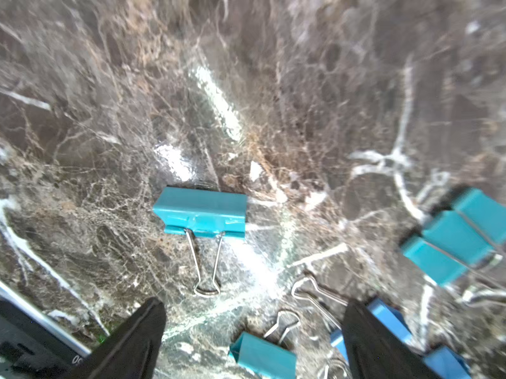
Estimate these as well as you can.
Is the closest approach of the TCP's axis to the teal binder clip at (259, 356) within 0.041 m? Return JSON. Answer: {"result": false}
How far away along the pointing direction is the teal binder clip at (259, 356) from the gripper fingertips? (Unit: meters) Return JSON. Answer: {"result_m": 0.029}
